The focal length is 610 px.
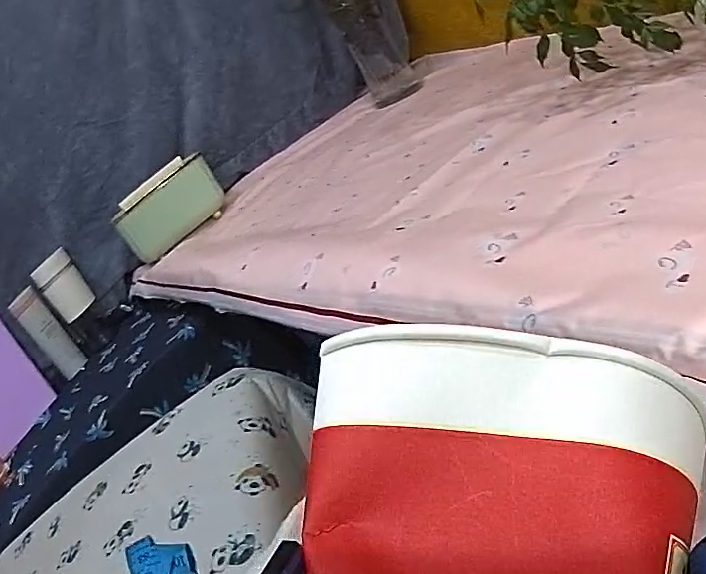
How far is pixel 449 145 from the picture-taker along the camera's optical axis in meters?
0.668

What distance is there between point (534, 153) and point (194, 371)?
58.5cm

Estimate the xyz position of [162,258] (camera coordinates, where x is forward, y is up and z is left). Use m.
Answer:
(1.019, 0.056, 0.327)

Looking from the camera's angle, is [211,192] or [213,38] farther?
[213,38]

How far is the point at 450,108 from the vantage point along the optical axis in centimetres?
82.9

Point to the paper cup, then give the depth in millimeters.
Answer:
(499, 542), 99 millimeters

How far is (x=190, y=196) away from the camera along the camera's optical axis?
1.017 meters

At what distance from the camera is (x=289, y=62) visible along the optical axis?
1213 mm

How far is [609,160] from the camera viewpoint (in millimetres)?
430

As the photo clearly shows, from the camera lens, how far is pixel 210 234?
969 mm

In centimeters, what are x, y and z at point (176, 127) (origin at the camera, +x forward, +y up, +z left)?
(114.7, 31.4, 35.3)

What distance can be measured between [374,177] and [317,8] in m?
0.665

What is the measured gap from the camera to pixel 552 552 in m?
0.095

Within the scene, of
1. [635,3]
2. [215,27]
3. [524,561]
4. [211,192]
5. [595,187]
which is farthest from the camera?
[215,27]

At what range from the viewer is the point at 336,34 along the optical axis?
4.050ft

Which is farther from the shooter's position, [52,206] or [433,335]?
[52,206]

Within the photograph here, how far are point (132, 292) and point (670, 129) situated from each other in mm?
957

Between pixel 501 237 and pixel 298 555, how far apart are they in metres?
0.321
